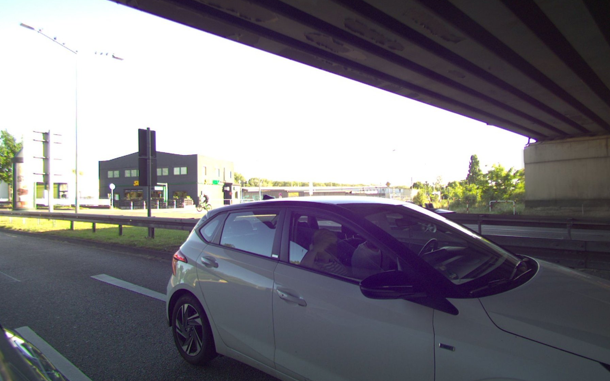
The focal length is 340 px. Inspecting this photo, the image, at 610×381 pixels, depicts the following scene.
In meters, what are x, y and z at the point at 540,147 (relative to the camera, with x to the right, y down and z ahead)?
(14.58, -2.61, 21.06)

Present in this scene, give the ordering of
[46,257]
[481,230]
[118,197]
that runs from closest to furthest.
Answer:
[481,230] < [46,257] < [118,197]

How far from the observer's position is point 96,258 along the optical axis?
27.7 feet

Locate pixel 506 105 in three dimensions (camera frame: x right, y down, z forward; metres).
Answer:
(9.23, -3.78, 15.52)

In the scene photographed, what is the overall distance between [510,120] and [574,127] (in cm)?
335

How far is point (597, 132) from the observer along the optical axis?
19.7m

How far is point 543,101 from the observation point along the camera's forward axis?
15.8 m

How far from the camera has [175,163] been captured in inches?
1920

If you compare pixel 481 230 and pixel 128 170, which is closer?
pixel 481 230

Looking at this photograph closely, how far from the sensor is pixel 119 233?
1258 centimetres

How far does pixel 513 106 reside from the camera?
1392 cm

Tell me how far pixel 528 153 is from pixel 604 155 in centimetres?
368

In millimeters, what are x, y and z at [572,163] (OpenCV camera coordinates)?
(15748, -1578, 19982)

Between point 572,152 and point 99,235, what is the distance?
2457cm

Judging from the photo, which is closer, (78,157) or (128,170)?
(78,157)

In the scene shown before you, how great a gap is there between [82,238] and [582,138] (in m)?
25.6

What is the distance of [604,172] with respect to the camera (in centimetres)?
1902

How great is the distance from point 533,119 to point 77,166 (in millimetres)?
25004

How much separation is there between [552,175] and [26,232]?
27.4 m

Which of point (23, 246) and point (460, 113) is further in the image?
point (460, 113)

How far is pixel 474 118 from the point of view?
1589 centimetres

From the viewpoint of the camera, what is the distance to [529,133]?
64.4 feet

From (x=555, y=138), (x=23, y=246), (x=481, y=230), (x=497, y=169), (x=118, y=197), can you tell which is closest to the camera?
(x=481, y=230)
